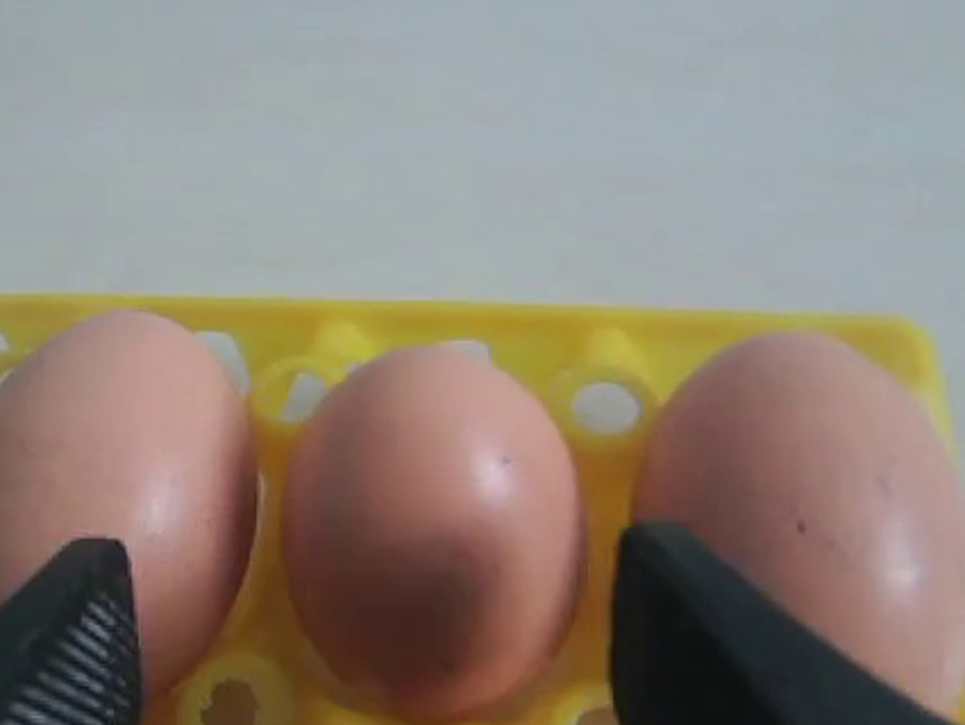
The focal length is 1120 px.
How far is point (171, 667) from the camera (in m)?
0.14
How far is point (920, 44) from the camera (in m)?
0.27
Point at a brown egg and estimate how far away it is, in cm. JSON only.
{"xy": [434, 526], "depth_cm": 13.3}
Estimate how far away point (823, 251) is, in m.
0.24
